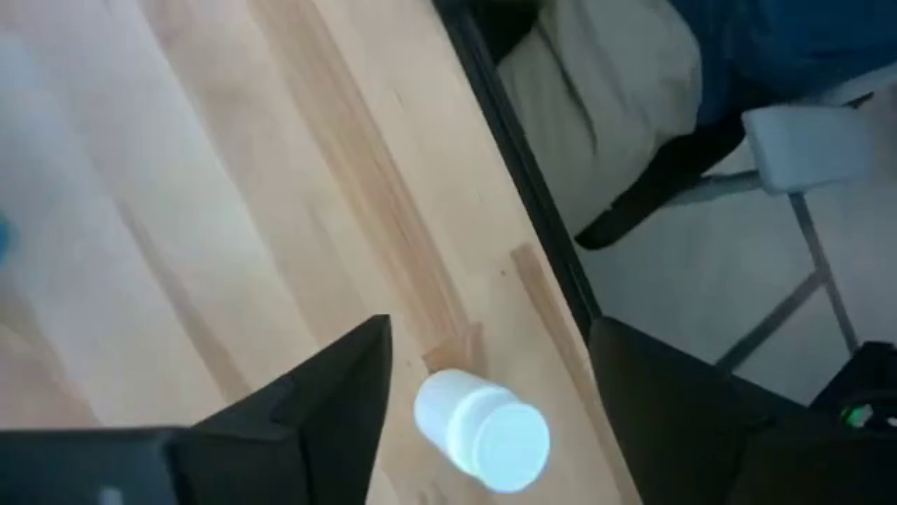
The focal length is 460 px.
The round cap at pixel [512, 443]: left or right of the hand?
Going by the photo, right.
gripper pushed 2.2 cm where it points... still short of the round cap at pixel [512, 443]? (Y/N)
Y
